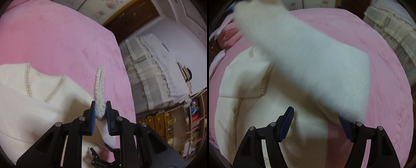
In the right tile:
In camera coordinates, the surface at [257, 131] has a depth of 5.8 cm.
